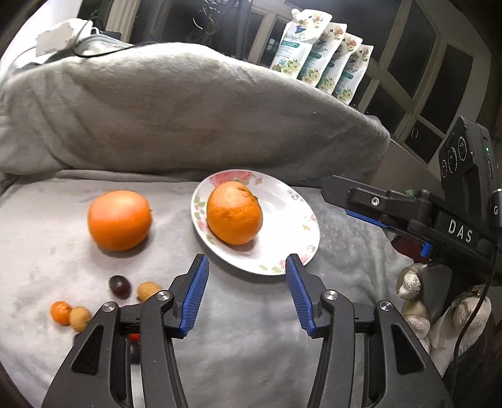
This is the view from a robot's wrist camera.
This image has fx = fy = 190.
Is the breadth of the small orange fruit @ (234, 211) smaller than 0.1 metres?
Yes
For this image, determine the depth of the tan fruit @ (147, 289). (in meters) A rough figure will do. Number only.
0.15
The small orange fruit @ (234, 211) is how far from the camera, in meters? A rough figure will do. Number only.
0.20
